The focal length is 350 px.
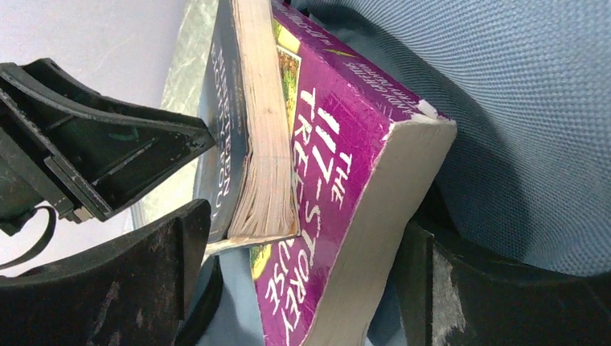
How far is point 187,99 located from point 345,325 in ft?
1.387

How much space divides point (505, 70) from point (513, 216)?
45 mm

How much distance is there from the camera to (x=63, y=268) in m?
0.079

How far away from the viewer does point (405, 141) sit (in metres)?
0.089

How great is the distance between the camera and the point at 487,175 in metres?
0.113

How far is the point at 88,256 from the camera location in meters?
0.089

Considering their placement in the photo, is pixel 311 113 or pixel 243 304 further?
pixel 243 304

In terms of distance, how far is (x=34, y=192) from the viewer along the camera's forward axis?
0.219 meters

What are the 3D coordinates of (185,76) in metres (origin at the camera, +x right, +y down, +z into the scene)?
(-0.171, -0.138, 0.494)

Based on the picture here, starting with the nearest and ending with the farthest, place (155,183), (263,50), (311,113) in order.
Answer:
1. (311,113)
2. (263,50)
3. (155,183)

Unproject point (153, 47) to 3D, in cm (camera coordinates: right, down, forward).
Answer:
(-24.3, -20.0, 55.0)

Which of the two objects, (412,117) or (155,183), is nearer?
(412,117)

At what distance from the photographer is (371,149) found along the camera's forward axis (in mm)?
94

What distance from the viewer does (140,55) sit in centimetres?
54.9

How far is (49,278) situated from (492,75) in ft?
0.388

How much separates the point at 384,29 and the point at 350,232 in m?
0.089

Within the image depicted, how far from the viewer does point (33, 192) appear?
21.9cm

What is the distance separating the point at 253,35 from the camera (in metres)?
0.158

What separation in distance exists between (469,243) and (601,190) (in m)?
0.032

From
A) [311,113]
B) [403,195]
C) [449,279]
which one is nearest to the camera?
[449,279]

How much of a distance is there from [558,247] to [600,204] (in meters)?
0.017

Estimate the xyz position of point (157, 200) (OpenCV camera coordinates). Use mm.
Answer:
(-246, 46, 584)
